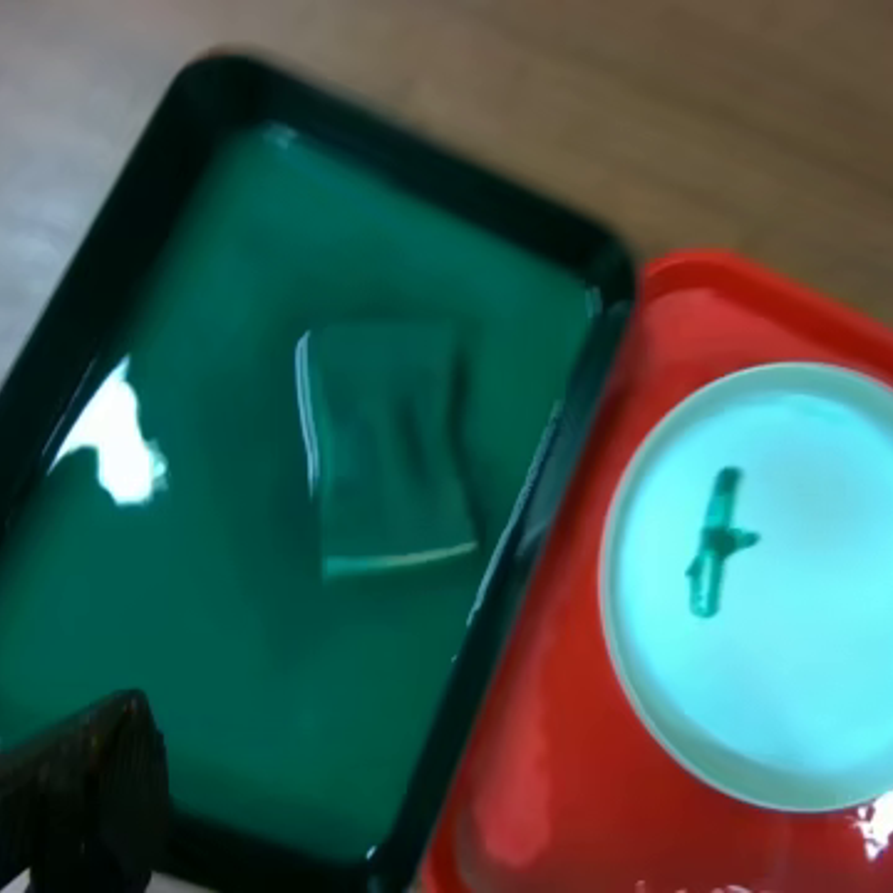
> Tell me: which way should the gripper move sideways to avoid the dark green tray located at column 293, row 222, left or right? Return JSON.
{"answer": "right"}
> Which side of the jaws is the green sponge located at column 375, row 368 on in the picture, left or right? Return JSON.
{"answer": "left"}
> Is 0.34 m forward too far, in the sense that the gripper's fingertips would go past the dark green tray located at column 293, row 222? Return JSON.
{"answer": true}
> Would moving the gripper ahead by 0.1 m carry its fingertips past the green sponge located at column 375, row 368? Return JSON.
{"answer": false}
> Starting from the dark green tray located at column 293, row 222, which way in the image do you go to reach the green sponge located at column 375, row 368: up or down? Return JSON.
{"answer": "down"}
